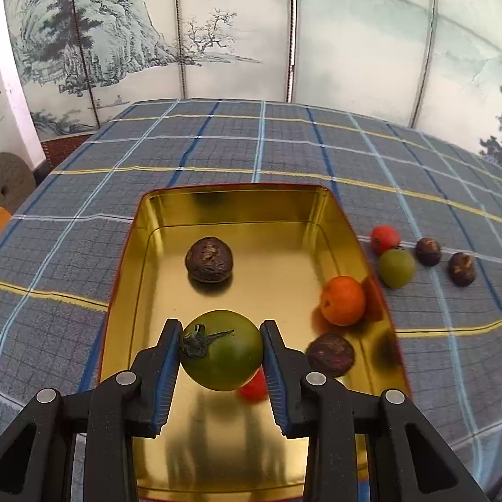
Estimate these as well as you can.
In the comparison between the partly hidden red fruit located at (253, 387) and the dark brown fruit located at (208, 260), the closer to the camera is the partly hidden red fruit.
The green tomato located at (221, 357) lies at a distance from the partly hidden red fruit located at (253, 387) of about 0.069 meters.
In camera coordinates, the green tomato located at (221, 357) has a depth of 0.100 meters.
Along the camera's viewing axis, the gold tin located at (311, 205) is 0.251 meters out.
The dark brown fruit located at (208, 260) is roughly 0.040 meters across.
